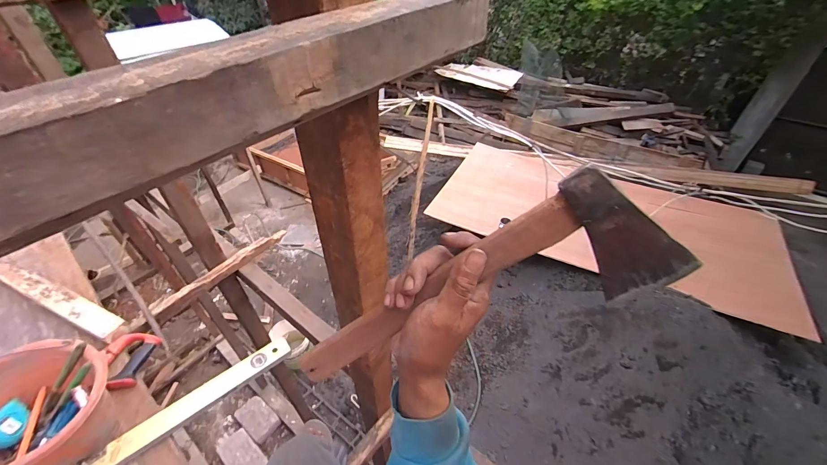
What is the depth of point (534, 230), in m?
0.289
